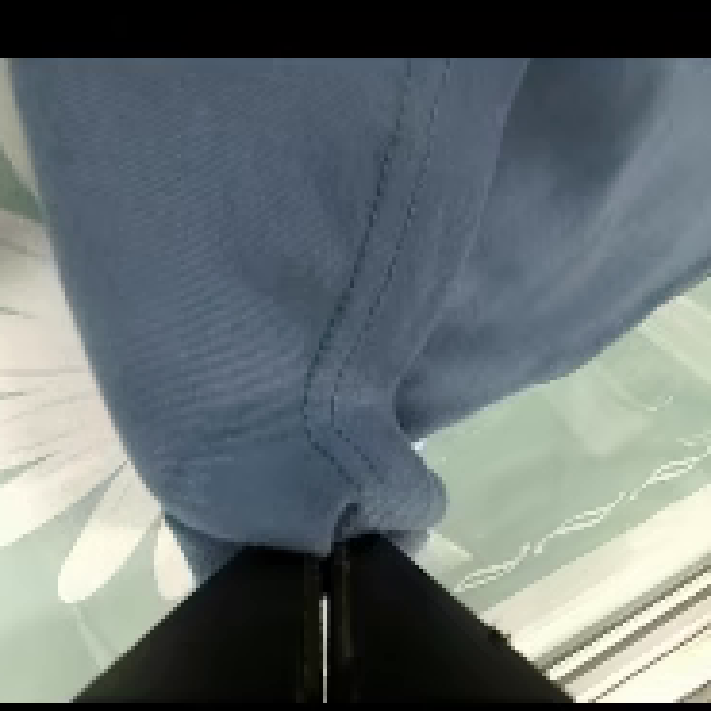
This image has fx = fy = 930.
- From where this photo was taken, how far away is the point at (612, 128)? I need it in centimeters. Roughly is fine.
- I'd say 17 cm.
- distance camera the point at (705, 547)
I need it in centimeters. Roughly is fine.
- It's about 33 cm away.
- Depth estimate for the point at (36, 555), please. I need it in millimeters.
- That's 169 mm.
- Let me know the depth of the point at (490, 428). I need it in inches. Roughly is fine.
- About 9 in.
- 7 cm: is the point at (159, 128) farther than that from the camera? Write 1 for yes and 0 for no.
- 1
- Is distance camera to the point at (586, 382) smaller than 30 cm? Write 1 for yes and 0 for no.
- 1
